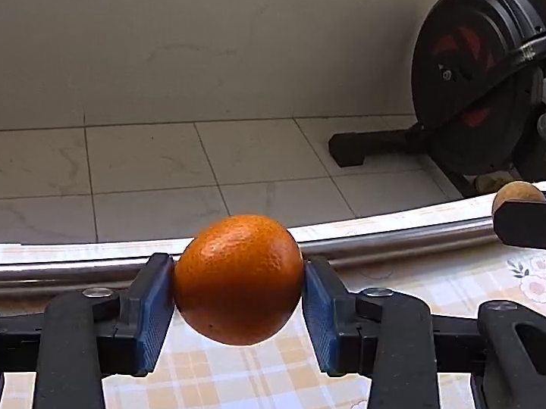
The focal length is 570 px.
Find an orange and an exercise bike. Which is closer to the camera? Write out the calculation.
Orange: pixel (239, 276), depth: about 13.5 cm
Exercise bike: pixel (496, 95), depth: about 121.3 cm
Comparison: 13.5 < 121.3
Answer: orange
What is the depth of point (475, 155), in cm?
130.1
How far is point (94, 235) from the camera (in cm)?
117.4
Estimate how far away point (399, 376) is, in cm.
7.5
